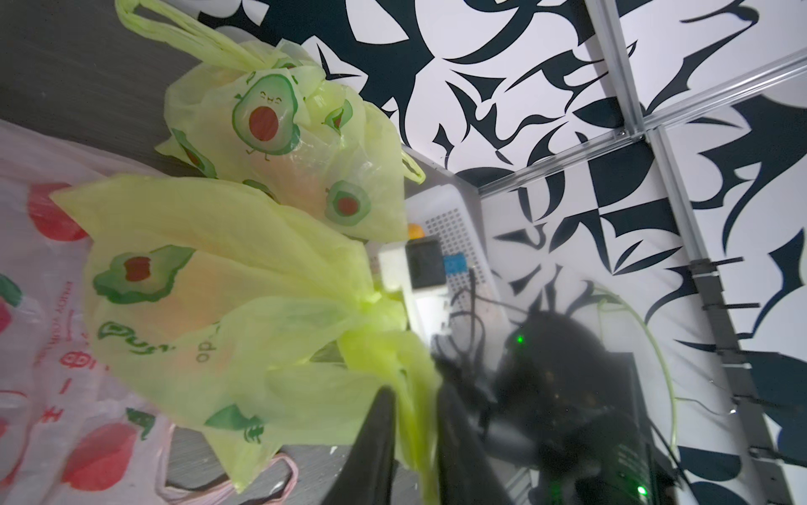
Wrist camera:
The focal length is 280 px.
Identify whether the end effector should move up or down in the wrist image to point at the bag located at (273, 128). up
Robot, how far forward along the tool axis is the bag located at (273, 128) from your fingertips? 19.2 centimeters
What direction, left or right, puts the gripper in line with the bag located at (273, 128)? left
